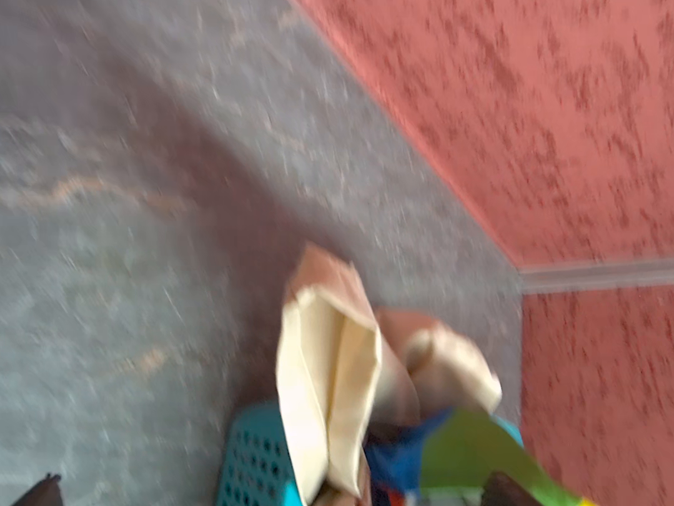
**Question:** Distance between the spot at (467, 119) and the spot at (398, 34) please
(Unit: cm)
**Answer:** 15.5 centimetres

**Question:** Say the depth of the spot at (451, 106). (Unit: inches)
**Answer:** Depth: 22.4 inches.

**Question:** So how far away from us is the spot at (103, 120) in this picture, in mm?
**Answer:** Roughly 253 millimetres from the viewpoint.

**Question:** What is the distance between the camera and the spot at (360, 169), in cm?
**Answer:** About 48.7 centimetres from the camera.

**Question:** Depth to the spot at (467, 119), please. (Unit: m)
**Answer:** The spot at (467, 119) sits about 0.584 metres away.

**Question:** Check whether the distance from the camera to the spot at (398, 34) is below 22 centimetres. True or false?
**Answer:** false

